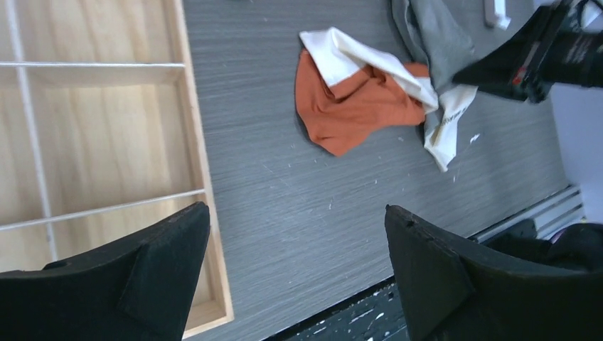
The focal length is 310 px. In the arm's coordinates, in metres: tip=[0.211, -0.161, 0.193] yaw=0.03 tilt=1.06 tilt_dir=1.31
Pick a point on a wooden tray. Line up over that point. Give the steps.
Wooden tray: pixel (103, 158)
Where the gripper would land: (216, 209)
Offset right in the image ≈ -0.100 m
Offset up in the image ≈ 0.045 m
Image right, in the arm's axes = (cos(yaw), sin(yaw)) = (cos(0.03), sin(0.03)) = (1.000, 0.030)
Image up, in the arm's axes = (-sin(yaw), cos(yaw)) = (-0.030, 1.000)
Move = offset right * image right + offset up * image up = -0.100 * (1.000, 0.030) + 0.045 * (-0.030, 1.000) = (-0.101, 0.042) m
Target = tip + move = (0.211, -0.161) + (-0.101, 0.042) = (0.110, -0.119) m
Length of the move = sqrt((-0.101)^2 + 0.042^2) = 0.109 m
Lined up to begin with (within 0.02 m)? 0.109 >= 0.02, so no
